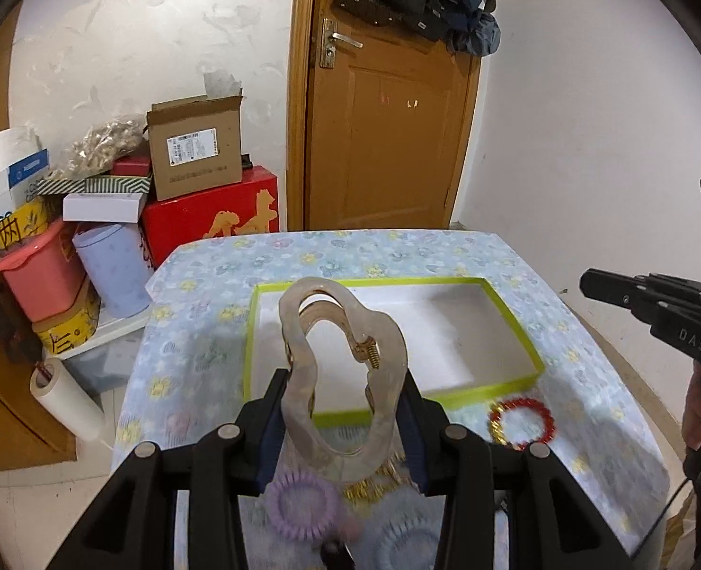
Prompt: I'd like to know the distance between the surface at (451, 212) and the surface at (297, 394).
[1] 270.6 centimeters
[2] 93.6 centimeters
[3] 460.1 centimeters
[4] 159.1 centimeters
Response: 4

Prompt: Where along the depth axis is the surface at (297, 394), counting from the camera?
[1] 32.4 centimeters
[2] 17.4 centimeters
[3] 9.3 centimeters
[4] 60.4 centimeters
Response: 3

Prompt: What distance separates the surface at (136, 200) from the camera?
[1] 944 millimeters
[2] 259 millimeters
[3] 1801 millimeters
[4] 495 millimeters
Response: 4

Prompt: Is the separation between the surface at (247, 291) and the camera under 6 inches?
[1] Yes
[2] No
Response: 2

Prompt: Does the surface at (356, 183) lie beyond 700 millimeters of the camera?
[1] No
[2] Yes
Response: 2

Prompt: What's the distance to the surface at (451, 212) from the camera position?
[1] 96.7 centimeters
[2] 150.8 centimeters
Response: 2

